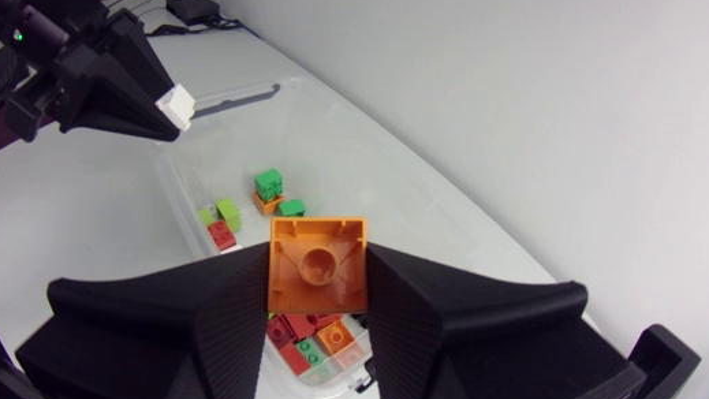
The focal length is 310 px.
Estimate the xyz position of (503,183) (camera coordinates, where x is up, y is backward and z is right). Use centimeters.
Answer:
(2.2, -50.2, 26.2)

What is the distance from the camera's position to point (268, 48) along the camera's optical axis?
73.3 cm

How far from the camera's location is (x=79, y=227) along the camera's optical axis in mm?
304

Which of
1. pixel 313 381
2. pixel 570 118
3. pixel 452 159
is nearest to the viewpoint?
pixel 313 381

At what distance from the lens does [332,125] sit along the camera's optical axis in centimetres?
32.0

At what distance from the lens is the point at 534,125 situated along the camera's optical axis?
0.416m

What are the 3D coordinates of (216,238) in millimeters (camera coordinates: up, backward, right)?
(-46, -319, -151)

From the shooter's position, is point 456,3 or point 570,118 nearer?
point 570,118

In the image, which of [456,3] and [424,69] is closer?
[456,3]

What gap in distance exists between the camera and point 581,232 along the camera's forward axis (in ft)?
1.392

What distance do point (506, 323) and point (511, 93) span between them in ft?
1.554

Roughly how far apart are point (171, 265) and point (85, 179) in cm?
22.3

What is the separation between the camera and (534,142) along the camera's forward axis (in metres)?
0.429

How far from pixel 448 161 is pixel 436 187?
0.062 m

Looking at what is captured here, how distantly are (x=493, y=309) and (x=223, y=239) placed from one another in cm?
32.6

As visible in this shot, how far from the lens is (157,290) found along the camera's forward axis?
4.6 cm

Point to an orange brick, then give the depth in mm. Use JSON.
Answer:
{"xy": [317, 265], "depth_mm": 103}

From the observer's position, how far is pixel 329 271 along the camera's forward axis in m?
0.103
